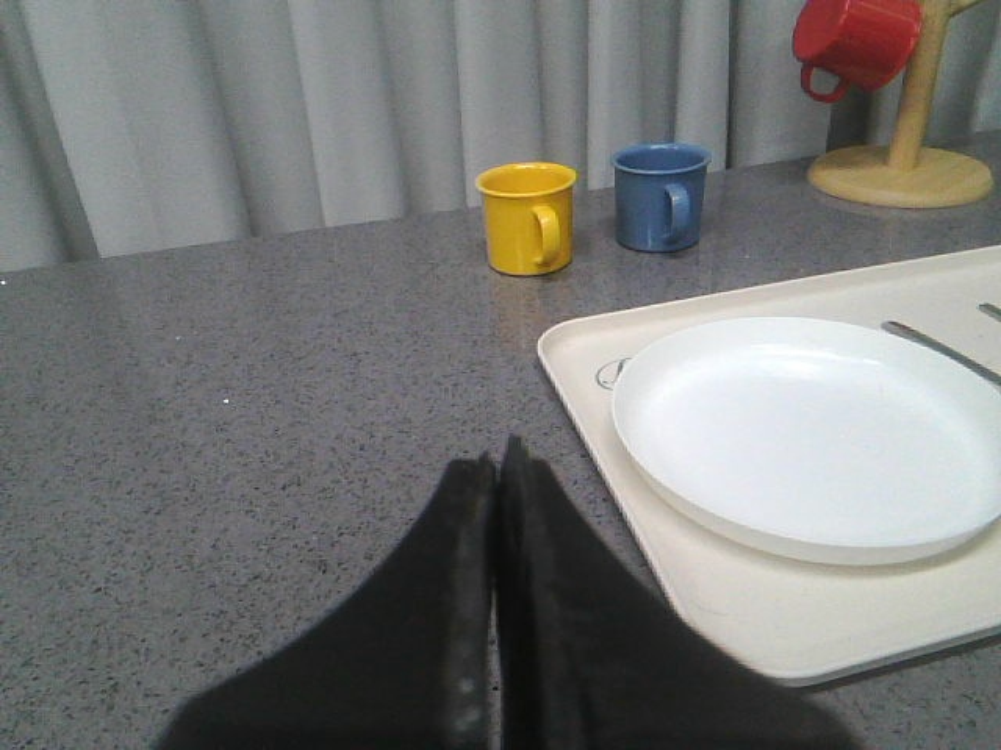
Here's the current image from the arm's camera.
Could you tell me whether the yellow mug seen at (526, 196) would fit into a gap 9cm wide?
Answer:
yes
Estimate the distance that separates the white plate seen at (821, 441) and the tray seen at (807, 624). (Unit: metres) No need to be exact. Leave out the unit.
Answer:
0.12
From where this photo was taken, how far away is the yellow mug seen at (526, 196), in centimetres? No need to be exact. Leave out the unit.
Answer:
56
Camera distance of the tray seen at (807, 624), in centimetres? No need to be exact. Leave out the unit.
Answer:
29
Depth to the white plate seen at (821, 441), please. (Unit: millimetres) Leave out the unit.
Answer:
387
